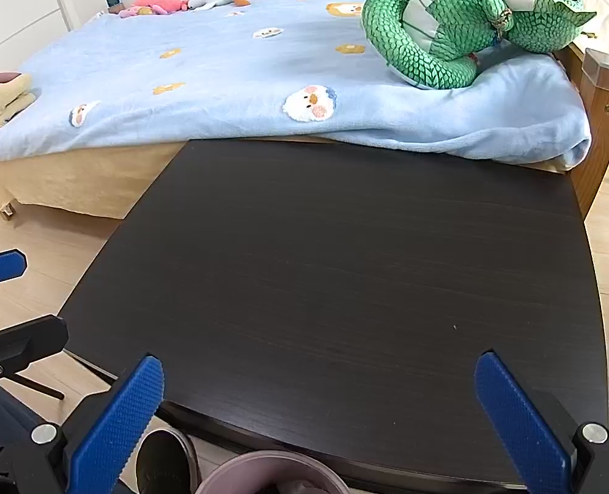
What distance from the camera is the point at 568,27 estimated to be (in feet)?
1.259

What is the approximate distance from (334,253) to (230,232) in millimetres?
126

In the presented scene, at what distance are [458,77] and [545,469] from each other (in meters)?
0.563

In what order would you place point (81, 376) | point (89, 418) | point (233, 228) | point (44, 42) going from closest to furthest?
point (89, 418) < point (233, 228) < point (81, 376) < point (44, 42)

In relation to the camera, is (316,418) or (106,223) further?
(106,223)

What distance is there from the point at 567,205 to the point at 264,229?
0.368 meters

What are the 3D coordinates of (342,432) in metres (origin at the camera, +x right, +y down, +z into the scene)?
(0.029, 0.142, 0.264)

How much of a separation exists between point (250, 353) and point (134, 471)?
1.747ft

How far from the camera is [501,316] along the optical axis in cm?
30.3

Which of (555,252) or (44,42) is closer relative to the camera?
(555,252)

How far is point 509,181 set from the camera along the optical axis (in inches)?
16.46

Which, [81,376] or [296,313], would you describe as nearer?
[296,313]

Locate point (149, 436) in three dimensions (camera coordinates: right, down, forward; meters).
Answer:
(-0.296, 0.357, 0.604)

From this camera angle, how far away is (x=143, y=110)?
62.7 centimetres

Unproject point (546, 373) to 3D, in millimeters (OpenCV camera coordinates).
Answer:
(204, 107, 257)

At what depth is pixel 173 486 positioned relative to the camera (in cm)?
50.7

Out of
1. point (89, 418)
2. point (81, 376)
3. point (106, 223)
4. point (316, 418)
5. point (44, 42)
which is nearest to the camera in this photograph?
point (89, 418)

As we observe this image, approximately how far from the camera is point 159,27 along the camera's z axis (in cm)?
121.1

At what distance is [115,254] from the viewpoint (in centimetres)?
43.9

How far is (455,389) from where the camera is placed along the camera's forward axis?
0.269m

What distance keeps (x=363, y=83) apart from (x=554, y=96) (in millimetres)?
282

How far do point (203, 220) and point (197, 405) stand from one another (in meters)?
0.234

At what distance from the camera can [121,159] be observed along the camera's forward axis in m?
0.699
